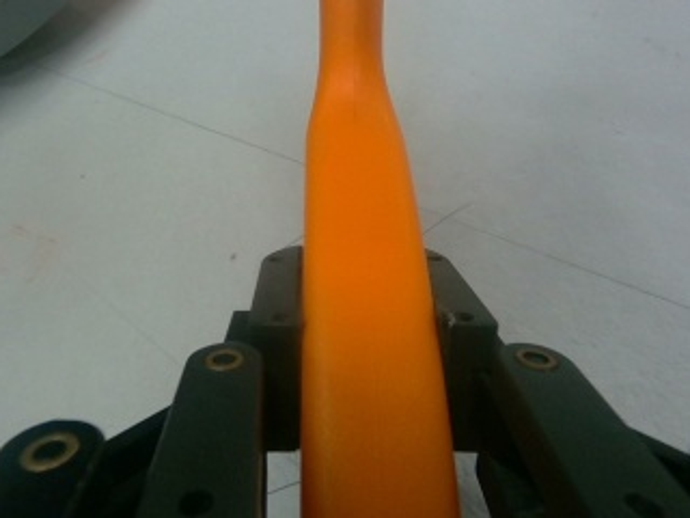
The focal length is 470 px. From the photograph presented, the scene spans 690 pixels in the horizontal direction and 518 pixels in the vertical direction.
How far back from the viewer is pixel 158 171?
0.723ft

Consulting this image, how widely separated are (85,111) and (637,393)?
29.5 centimetres

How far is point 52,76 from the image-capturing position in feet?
0.976

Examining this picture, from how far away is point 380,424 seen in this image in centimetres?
7.0

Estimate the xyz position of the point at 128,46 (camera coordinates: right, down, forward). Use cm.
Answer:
(-13.5, -13.2, 28.1)

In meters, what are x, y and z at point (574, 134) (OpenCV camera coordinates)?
(0.075, -0.041, 0.160)

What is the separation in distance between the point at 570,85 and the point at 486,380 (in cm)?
13.5

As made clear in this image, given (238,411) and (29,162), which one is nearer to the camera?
(238,411)

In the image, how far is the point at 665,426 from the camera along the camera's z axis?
0.119m

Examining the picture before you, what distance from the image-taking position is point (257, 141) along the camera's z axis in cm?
20.7

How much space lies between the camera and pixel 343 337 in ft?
0.254

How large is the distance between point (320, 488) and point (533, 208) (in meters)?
0.119

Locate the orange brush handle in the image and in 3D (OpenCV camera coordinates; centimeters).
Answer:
(363, 249), at (0.3, -0.2, 8.7)

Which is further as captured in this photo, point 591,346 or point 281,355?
point 591,346

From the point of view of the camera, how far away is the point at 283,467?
0.139 meters

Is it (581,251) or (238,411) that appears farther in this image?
(581,251)

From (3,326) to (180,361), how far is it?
4.24 inches

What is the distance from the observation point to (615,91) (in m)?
0.162
